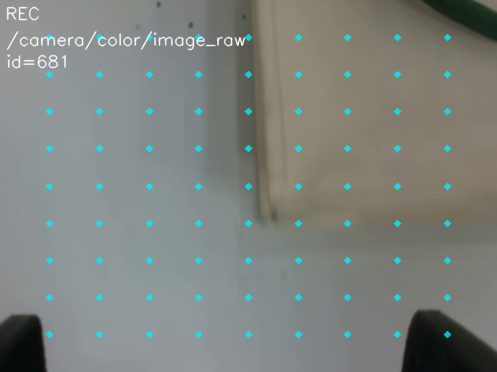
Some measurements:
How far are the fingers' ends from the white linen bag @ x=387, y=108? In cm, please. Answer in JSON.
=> {"answer_cm": 28.9}
